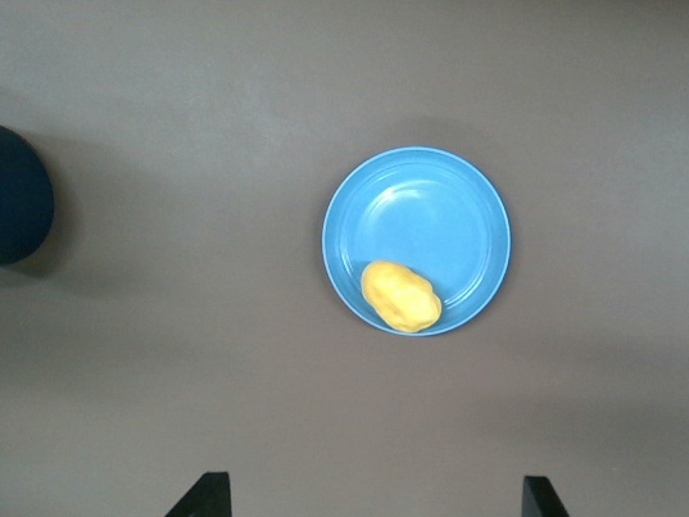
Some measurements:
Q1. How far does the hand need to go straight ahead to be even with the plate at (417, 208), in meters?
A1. Close to 0.39m.

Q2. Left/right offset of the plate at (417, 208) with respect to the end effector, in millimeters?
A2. My estimate is 18mm to the right.

